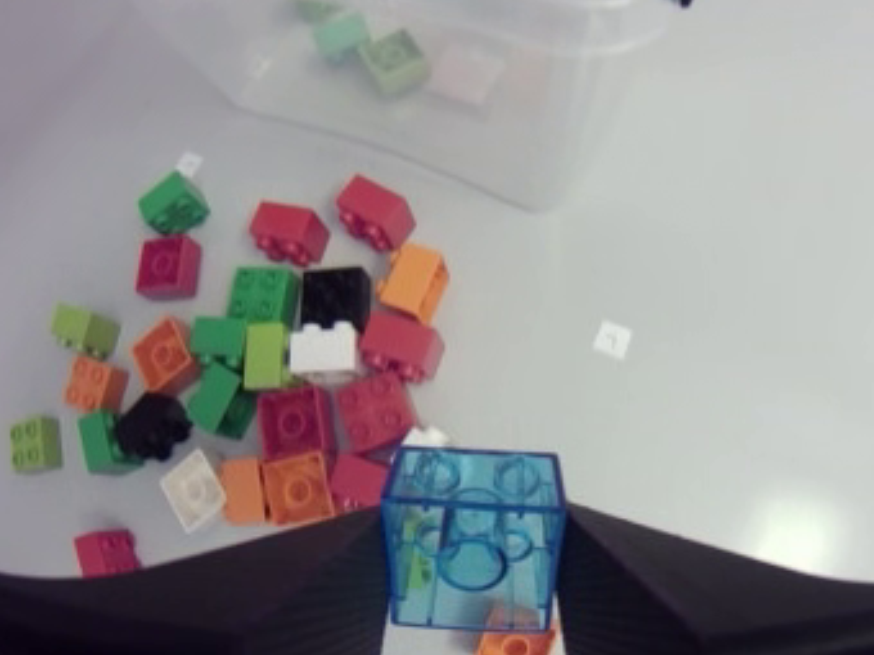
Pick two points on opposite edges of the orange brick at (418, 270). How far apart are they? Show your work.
Real span ≈ 3.1 cm
Endpoints: (401, 309), (429, 249)
Span in the image = √((429 - 401)² + (309 - 249)²) = 66 px
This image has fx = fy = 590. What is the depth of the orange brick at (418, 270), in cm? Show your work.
Depth = focal length · real span / span in the image = 590 · 3.1 / 66 = 27.7 cm
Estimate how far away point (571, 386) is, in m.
0.28
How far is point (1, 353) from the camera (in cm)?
31.5
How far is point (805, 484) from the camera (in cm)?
26.1
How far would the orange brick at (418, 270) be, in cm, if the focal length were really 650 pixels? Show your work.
Depth = focal length · real span / span in the image = 650 · 3.1 / 66 = 30.5 cm
